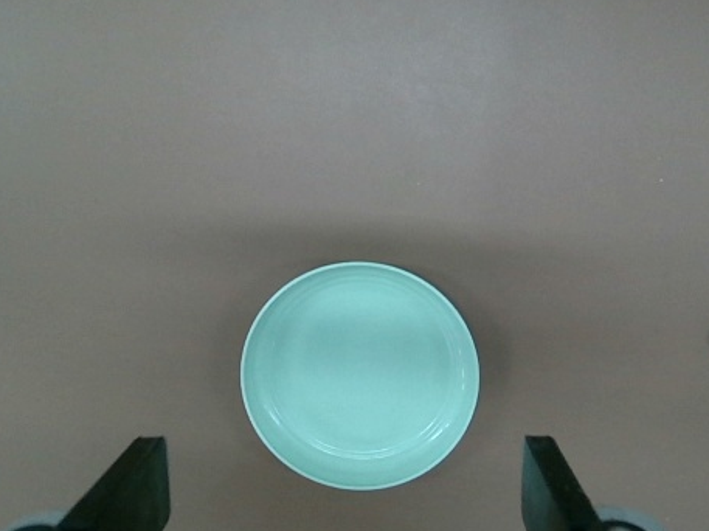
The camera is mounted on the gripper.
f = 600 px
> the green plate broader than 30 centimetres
no
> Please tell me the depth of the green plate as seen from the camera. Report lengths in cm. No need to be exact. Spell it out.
fifty-two centimetres
